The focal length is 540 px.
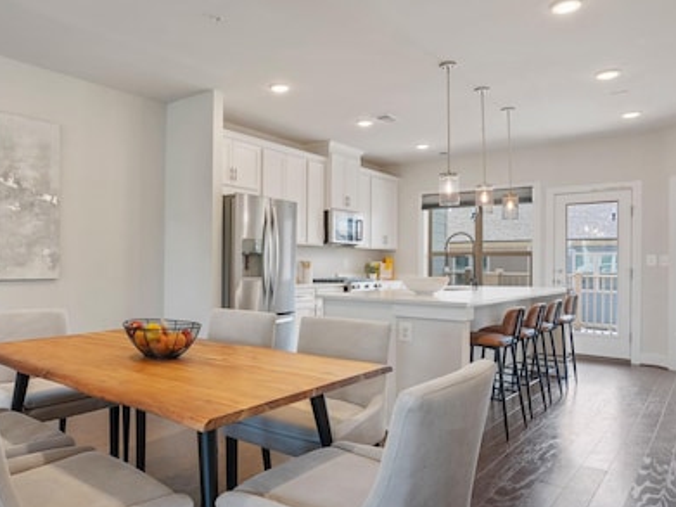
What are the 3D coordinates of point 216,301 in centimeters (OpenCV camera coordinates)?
(-104, 41, 450)

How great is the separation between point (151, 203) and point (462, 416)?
4.04m

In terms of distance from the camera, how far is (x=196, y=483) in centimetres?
252

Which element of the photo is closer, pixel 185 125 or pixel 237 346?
pixel 237 346

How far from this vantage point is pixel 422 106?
5.07 m

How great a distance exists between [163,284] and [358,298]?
1983mm

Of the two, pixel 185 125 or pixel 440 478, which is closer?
pixel 440 478

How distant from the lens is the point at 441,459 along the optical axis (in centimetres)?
118

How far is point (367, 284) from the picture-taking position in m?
6.78

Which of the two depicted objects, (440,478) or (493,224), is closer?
(440,478)

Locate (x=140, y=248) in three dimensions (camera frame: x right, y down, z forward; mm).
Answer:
(-1735, -45, 4576)

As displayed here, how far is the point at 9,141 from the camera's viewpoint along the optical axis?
362 cm

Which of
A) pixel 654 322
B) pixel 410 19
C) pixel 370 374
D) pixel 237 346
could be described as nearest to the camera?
pixel 370 374

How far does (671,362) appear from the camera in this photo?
6.02m

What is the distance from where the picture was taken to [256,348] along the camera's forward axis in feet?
7.39

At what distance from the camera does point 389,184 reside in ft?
25.1

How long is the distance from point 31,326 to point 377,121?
3.95 m

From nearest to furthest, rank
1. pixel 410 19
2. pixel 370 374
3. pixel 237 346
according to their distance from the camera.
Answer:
1. pixel 370 374
2. pixel 237 346
3. pixel 410 19

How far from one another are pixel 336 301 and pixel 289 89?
187 centimetres

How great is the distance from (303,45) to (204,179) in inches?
57.5

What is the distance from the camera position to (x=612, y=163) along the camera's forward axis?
6501mm

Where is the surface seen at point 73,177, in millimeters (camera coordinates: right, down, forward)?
(-2096, -603, 4082)

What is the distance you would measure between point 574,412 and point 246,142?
3.61 metres
